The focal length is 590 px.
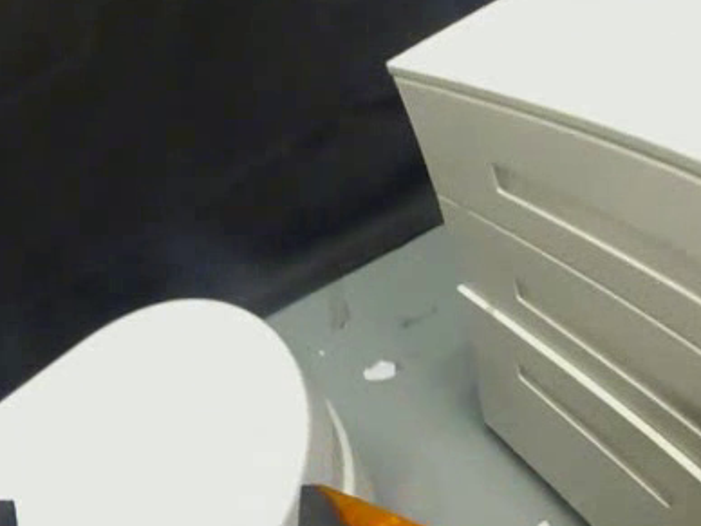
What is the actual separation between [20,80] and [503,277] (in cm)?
78.4

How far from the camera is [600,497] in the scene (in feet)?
1.778

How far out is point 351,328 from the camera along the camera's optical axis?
1.105 meters

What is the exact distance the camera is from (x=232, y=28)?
92.1cm

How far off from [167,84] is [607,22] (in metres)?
0.761

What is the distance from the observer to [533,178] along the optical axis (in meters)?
0.355

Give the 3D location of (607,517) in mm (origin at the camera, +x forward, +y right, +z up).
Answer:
(551, 309, -302)

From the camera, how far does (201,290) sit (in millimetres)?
1193

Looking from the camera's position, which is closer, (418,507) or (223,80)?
(418,507)

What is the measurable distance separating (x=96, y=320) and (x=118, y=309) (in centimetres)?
5.3

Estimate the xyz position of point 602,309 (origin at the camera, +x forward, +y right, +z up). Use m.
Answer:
(0.378, 0.175, -0.034)

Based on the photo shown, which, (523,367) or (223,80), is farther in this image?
(223,80)

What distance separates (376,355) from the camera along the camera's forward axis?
3.376 ft

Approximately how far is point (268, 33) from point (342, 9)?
0.490ft

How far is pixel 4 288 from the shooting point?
971 millimetres

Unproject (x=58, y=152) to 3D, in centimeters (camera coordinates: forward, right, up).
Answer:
(88.7, -47.7, 21.9)

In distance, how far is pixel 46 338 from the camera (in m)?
1.081

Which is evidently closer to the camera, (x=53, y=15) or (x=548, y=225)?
(x=548, y=225)

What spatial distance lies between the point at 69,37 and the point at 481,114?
740mm

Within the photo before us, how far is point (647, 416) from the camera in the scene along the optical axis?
39.0 centimetres

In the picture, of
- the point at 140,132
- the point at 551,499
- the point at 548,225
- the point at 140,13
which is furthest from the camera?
the point at 140,132

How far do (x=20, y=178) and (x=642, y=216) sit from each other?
0.930 m

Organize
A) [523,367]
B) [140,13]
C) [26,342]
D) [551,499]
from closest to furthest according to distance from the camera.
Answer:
[523,367] < [551,499] < [140,13] < [26,342]
